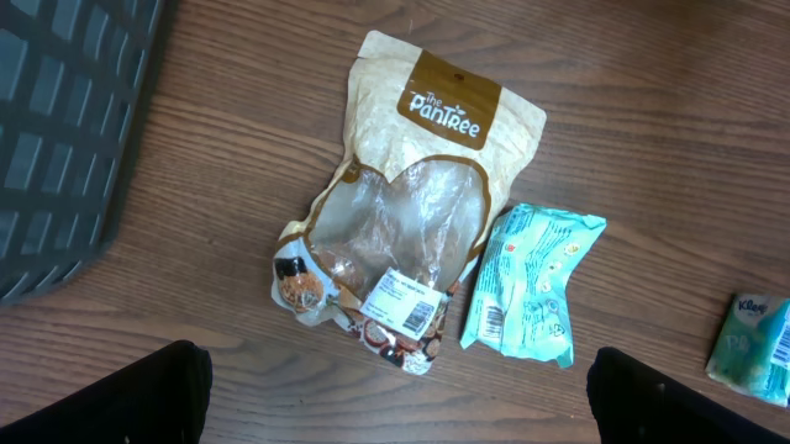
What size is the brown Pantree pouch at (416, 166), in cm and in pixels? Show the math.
True size ~ 21.1 cm
Opposite edges: (341, 325), (462, 69)
Apparent size = sqrt((462 - 341)**2 + (325 - 69)**2) = 283 px
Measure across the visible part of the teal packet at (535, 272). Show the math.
True size ~ 11.2 cm
Opposite edges: (515, 356), (551, 209)
Apparent size = sqrt((551 - 515)**2 + (356 - 209)**2) = 151 px
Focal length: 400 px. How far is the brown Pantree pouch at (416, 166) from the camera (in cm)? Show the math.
Depth = focal length * true size / apparent size = 400 * 21.1 / 283 = 29.8 cm
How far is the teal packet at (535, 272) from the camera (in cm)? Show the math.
Depth = focal length * true size / apparent size = 400 * 11.2 / 151 = 29.7 cm
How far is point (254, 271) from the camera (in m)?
0.30
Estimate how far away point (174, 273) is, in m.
0.30
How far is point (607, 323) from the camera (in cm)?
32.5
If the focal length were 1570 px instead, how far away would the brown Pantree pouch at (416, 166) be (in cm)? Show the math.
Depth = focal length * true size / apparent size = 1570 * 21.1 / 283 = 117.1 cm
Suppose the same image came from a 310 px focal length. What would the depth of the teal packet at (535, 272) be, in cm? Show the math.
Depth = focal length * true size / apparent size = 310 * 11.2 / 151 = 23.0 cm
